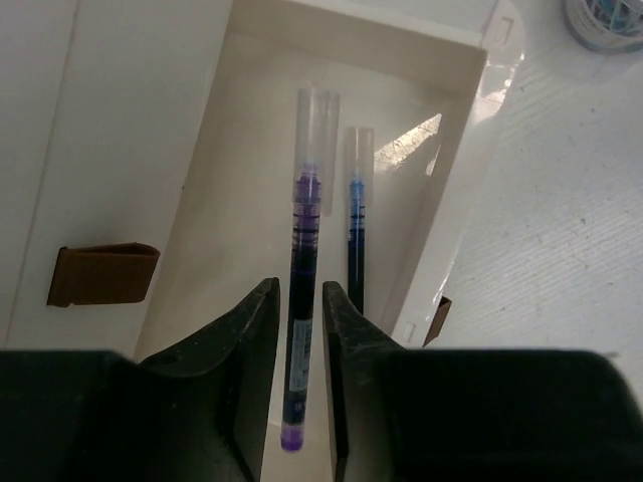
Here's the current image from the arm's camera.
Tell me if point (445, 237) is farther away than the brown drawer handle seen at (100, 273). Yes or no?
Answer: Yes.
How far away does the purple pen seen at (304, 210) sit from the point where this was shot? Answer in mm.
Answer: Approx. 151 mm.
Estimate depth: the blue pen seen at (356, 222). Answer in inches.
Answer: Approx. 9.3 in.
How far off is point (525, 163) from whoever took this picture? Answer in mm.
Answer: Approx. 218 mm.
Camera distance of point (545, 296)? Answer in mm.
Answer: Approx. 225 mm.
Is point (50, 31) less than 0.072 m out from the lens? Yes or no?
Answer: No.
